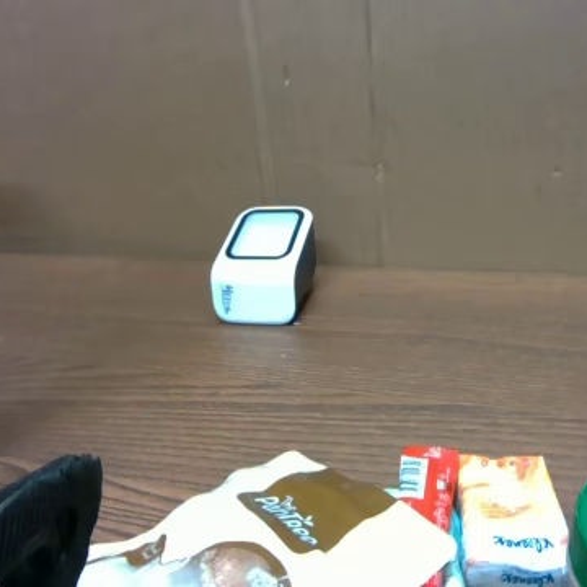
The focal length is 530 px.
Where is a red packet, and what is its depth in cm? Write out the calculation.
Position in the image: (429, 463)
Opposite edges: (400, 483), (454, 491)
Size in the image = √((454 - 400)² + (491 - 483)²) = 55 px
Real size ≈ 2.9 cm
Depth = focal length · real size / size in the image = 530 · 2.9 / 55 = 27.9 cm
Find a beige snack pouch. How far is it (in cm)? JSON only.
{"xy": [295, 527], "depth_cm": 27.2}
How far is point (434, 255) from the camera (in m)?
0.63
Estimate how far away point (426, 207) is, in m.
0.61
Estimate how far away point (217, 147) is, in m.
0.66
